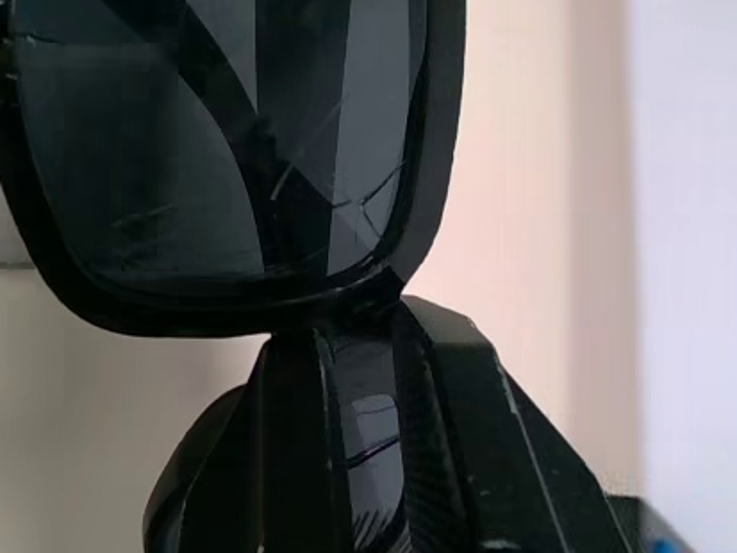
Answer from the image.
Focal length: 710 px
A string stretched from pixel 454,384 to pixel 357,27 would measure 4cm.
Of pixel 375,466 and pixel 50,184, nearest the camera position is pixel 50,184.
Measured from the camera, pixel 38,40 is 7cm away.
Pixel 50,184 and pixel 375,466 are 6cm apart.
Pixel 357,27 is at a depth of 9cm.
